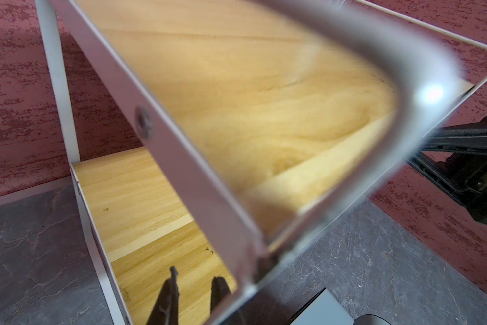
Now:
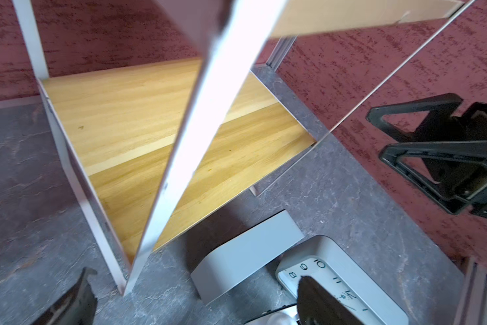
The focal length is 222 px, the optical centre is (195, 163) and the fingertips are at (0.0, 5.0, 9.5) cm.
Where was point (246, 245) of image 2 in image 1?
out of view
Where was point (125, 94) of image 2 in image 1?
[147, 172]
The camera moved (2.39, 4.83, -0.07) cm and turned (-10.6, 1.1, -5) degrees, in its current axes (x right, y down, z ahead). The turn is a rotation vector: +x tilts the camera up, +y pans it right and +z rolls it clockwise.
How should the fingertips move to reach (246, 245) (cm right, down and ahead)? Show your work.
Match in image 1: out of view, so can't triangulate
Depth by eye: about 26.7 cm
Right of the camera: about 6.2 cm
Down from the camera: about 9.3 cm
Offset = (right, down, depth) - fingertips = (6.2, 9.3, 26.7) - (0.0, 5.0, 9.5) = (6.2, 4.3, 17.2) cm
If I closed now, would that point be between the fingertips? no
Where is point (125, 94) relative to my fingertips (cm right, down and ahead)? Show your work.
Match in image 1: (147, 172)
Lens distortion: small, but non-square pixels can throw off triangulation
Depth by eye: about 25.0 cm
Right of the camera: about -7.9 cm
Down from the camera: about -7.3 cm
Offset = (right, down, depth) - fingertips = (-7.9, -7.3, 25.0) - (0.0, 5.0, 9.5) = (-7.9, -12.3, 15.5) cm
If I closed now, would that point be between the fingertips? no
